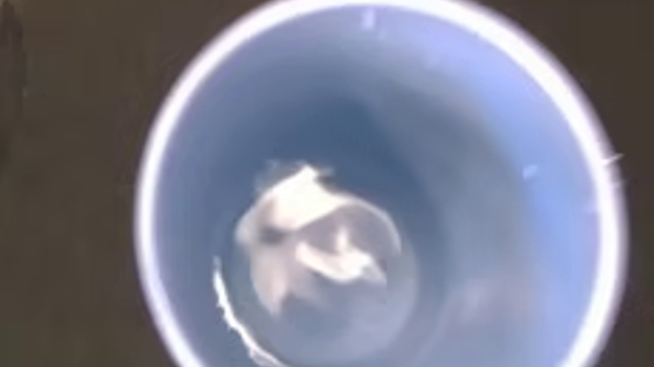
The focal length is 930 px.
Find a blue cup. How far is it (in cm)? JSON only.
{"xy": [382, 200], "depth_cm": 24.3}
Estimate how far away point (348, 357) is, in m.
0.234
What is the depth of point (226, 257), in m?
0.239
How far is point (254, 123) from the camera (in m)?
0.197
